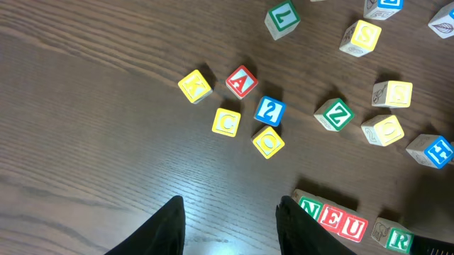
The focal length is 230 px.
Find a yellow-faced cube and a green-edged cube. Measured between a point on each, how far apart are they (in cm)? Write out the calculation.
Yellow-faced cube: at (268, 142), depth ≈ 28.0 cm
Green-edged cube: at (335, 114), depth ≈ 27.8 cm
Offset in the image plane ≈ 8.8 cm
Depth offset = 28.0 - 27.8 = 0.2 cm
Distance = √(offset in the image plane² + depth offset²) = √(8.8² + 0.2²) = 8.8 cm
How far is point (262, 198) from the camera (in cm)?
31.5
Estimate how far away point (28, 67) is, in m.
0.31
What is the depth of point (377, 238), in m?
0.31
